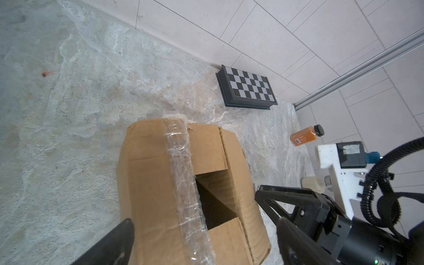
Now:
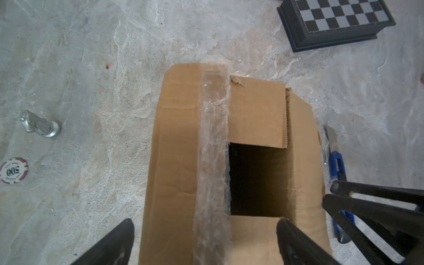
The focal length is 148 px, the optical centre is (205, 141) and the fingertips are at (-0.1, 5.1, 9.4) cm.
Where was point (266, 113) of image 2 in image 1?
[211, 147]
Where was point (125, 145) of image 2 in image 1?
[54, 166]
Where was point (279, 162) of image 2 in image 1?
[223, 179]
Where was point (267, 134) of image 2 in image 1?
[215, 162]
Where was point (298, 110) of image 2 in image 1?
[229, 142]
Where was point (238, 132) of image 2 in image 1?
[197, 165]
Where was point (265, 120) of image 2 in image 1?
[210, 154]
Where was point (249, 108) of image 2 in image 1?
[200, 145]
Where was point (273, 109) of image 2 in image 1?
[215, 144]
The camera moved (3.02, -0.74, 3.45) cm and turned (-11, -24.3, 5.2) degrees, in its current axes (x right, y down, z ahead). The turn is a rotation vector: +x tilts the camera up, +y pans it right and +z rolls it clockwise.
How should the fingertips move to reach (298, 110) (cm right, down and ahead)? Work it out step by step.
Match in image 1: (229, 142)
Lens distortion: small
Without the rotation = (229, 142) rotated by (11, 24.3, -5.2) degrees = (303, 104)
Disparity in y = 104 - 110 = -6 px, too small to triangulate
Depth by eye ~ 14.6 cm
Right of the camera ~ 9.2 cm
Down from the camera ~ -2.9 cm
From the fingertips = (right, down, depth) - fingertips = (9.2, -2.9, 14.6) - (-0.1, 5.1, 9.4) = (9.3, -8.0, 5.2) cm
Would the fingertips close on that exact spot? no
